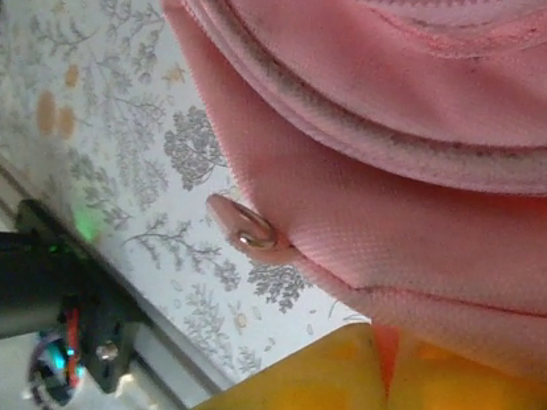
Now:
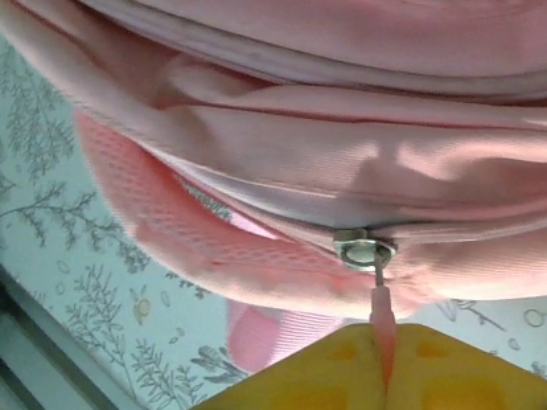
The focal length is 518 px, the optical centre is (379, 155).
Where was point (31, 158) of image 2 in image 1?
[138, 192]
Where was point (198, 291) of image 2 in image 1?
[281, 307]
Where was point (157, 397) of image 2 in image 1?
hidden
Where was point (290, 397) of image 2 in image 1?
on the gripper
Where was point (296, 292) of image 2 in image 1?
hidden
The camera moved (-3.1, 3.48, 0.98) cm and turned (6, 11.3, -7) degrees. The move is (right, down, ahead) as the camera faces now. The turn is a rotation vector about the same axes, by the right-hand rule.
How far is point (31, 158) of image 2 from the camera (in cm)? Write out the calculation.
In image 1: (138, 192)
Lens distortion: small
Corrected for the turn = (138, 192) rotated by (-6, -11.3, 7) degrees = (-11, 215)
Shift in y = 215 − 158 = 57 px
Pixels from centre = 215 − 155 = 60 px
Depth = (focal length × move down − pixels from centre × move ahead) ÷ shift = (518 × 3.48 − 60 × 0.98) ÷ 57 = (1802.64 − 58.8) ÷ 57 = 1743.84 ÷ 57 = 30.6 cm
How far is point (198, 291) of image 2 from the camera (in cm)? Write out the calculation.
In image 1: (281, 307)
Lens distortion: small
Corrected for the turn = (281, 307) rotated by (-6, -11.3, 7) degrees = (140, 359)
Shift in y = 359 − 291 = 68 px
Pixels from centre = 359 − 155 = 204 px
Depth = (focal length × move down − pixels from centre × move ahead) ÷ shift = (518 × 3.48 − 204 × 0.98) ÷ 68 = (1802.64 − 199.92) ÷ 68 = 1602.72 ÷ 68 = 23.6 cm
